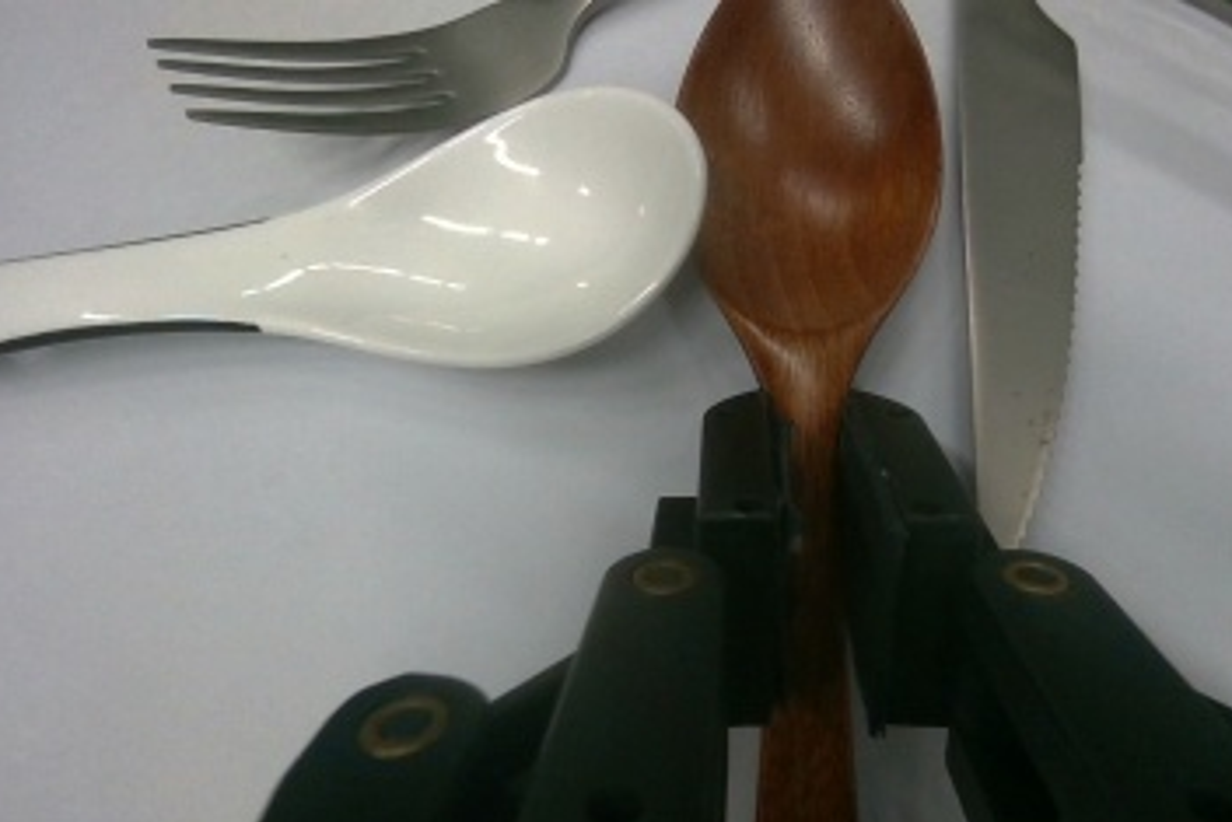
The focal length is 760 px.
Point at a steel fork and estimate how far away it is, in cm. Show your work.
Position in the image: (393, 61)
Endpoints: (185, 97), (568, 54)
Span in pixels = √((568 - 185)² + (97 - 54)²) = 385 px
Actual span ≈ 7.0 cm
Depth = focal length · actual span / span in pixels = 760 · 7.0 / 385 = 13.8 cm
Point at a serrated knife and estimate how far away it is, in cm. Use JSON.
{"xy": [1016, 225], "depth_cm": 12.1}
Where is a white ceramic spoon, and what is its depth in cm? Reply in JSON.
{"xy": [463, 239], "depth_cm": 11.4}
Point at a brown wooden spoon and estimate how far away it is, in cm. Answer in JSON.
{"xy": [813, 173], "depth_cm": 9.8}
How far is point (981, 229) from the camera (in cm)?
12.1
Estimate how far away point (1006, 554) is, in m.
0.074
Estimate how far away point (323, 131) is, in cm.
12.9
